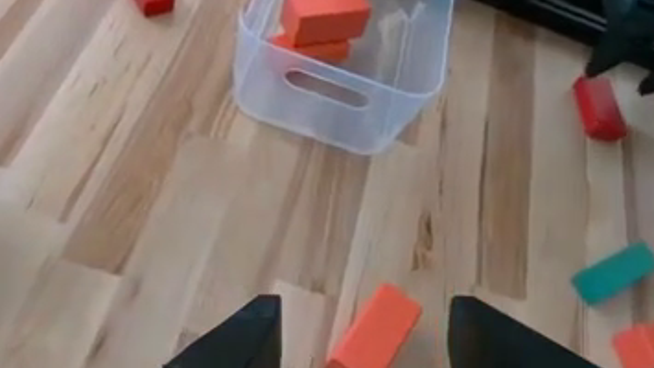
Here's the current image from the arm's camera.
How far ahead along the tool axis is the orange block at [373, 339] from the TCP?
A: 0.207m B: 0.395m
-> A
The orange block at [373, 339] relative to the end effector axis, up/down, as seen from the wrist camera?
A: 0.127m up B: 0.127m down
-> B
